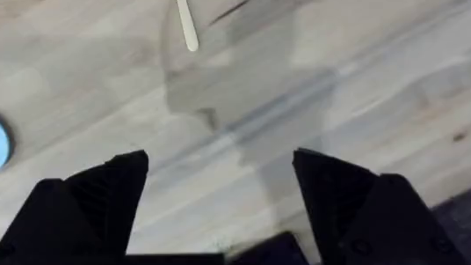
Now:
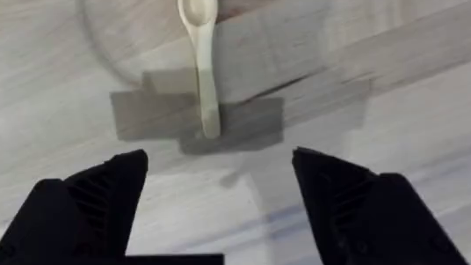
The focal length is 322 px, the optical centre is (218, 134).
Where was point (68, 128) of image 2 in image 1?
[96, 57]
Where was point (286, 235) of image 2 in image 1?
[264, 133]
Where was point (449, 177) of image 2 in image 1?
[377, 67]
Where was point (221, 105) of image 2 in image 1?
[196, 26]
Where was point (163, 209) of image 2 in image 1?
[167, 117]
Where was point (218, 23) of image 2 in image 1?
out of view
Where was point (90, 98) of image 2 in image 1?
[110, 32]
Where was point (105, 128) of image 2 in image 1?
[121, 53]
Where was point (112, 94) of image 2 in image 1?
[124, 27]
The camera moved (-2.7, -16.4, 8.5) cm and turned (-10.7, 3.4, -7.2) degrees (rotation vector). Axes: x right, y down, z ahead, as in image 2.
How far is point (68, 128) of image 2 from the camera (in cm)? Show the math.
In image 1: (96, 57)
Lens distortion: small
Without the rotation = (96, 57) rotated by (10.7, -3.4, 7.2) degrees = (80, -31)
Disparity in y = -31 - 128 = -159 px
Pixels from centre = -31 - 134 = -165 px
Depth = (focal length * move down - pixels from centre * move ahead) / disparity = (322 * (-16.4) - (-165) * 8.5) / (-159) = (-5280.8 - (-1402.5)) / (-159) = -3878.3 / (-159) = 24.4 cm
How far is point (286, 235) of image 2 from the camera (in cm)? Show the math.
In image 1: (264, 133)
Lens distortion: small
Without the rotation = (264, 133) rotated by (10.7, -3.4, 7.2) degrees = (249, 77)
Disparity in y = 77 - 235 = -158 px
Pixels from centre = 77 - 134 = -57 px
Depth = (focal length * move down - pixels from centre * move ahead) / disparity = (322 * (-16.4) - (-57) * 8.5) / (-158) = (-5280.8 - (-484.5)) / (-158) = -4796.3 / (-158) = 30.4 cm
